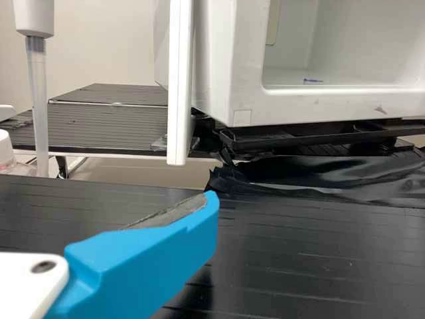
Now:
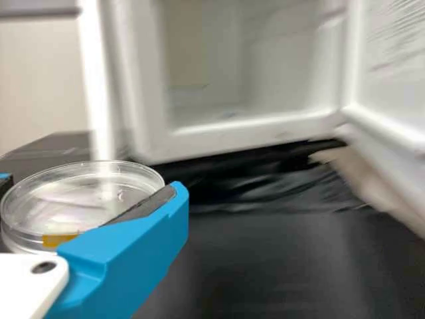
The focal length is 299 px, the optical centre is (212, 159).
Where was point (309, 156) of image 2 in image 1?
[401, 137]
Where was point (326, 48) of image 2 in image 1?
out of view
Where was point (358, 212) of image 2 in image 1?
out of view
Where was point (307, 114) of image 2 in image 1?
[407, 88]
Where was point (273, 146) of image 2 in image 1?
[363, 121]
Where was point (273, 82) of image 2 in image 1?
[357, 47]
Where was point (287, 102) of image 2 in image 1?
[373, 73]
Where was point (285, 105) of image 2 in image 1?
[369, 75]
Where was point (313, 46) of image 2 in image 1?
[419, 9]
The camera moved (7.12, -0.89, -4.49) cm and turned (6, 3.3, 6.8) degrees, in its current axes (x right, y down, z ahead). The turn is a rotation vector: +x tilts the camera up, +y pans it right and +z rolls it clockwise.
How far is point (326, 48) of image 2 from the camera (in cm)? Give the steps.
Same point in image 1: out of view, so can't triangulate
Depth by eye ≈ 46.5 cm
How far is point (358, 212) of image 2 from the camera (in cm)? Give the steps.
Same point in image 1: out of view, so can't triangulate
Depth by eye ≈ 33.0 cm
